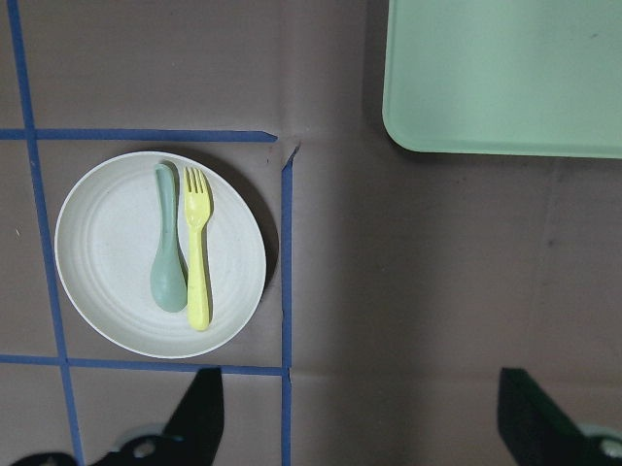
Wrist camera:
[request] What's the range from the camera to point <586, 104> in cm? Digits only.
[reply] 38.8
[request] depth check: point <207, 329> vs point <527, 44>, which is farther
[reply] point <207, 329>
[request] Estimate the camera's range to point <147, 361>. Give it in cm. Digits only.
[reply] 49.2
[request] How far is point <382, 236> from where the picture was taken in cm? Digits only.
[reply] 43.4
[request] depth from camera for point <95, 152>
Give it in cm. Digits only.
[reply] 42.9
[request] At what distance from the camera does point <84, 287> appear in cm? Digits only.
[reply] 45.5
